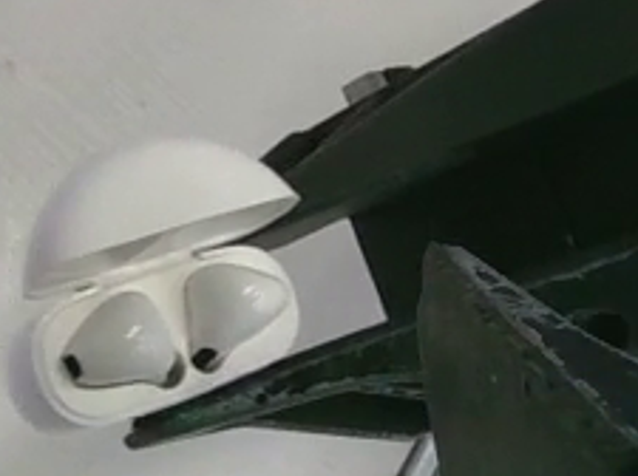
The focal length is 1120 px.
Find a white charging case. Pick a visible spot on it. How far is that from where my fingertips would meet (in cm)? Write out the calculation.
Where the fingertips would meet: at (191, 268), depth ≈ 14.9 cm
White charging case: at (154, 213), depth ≈ 16.2 cm
Forward = object depth - fingertip depth = 16.2 - 14.9 = 1.3 cm
Right of the fingertips ≈ -0.5 cm
Down from the fingertips ≈ -0.6 cm
Total distance = √(forward² + right² + down²) = √(1.3² + (-0.5)² + (-0.6)²) = 1.5 cm
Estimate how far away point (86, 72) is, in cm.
46.9
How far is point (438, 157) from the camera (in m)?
0.194
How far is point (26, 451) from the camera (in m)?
0.398
